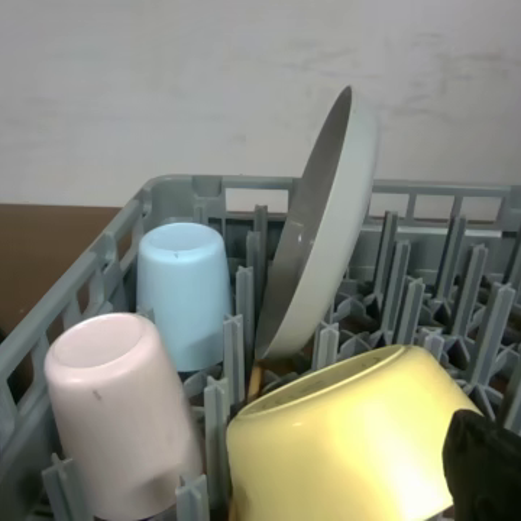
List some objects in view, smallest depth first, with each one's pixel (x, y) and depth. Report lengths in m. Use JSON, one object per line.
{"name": "yellow bowl", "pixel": [361, 437], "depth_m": 0.170}
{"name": "pink cup", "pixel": [120, 407], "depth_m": 0.213}
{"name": "light blue cup", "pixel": [183, 277], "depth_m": 0.296}

